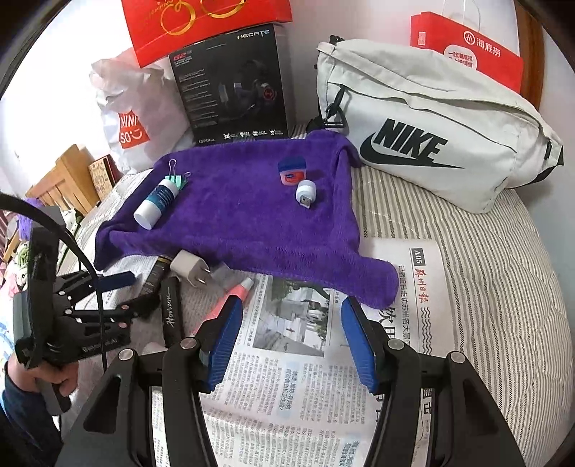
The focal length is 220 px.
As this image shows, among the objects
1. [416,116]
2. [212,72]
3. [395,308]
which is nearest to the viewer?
[395,308]

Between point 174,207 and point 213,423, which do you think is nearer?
point 213,423

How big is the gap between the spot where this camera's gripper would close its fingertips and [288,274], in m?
0.075

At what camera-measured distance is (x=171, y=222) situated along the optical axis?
0.276 meters

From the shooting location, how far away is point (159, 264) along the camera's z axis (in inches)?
8.92

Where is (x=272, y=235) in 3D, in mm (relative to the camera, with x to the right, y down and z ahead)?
(-22, -10, 240)

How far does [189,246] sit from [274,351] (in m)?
0.131

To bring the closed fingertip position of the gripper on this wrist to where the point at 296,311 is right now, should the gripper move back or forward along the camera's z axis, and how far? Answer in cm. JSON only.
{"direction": "forward", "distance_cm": 5.8}

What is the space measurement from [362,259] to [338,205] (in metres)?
0.075

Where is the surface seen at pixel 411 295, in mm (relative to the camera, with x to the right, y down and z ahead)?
(109, 47, 176)

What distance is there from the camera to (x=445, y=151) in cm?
19.9

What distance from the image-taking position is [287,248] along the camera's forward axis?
0.185 metres

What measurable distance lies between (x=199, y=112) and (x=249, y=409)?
0.482 meters

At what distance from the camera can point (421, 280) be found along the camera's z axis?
182 millimetres

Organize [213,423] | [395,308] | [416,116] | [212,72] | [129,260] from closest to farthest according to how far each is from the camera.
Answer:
1. [213,423]
2. [395,308]
3. [416,116]
4. [129,260]
5. [212,72]

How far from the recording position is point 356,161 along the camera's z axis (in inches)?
11.86

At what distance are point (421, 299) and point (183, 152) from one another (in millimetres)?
430

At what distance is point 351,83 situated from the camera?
23.4 centimetres

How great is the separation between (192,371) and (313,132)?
1.142 feet

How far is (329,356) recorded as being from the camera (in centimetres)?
15.9

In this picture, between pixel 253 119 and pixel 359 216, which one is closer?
pixel 359 216

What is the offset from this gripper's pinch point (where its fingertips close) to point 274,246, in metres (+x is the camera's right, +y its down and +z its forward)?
(-0.016, -0.034, 0.058)

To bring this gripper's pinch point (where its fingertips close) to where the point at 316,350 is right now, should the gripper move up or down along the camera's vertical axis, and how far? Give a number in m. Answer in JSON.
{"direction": "down", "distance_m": 0.050}

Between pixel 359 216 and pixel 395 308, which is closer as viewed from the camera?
pixel 395 308

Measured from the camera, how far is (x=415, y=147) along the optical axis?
0.225 metres

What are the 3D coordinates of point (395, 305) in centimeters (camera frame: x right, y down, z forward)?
(9.1, 5.5, 17.5)

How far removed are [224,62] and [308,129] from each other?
216mm
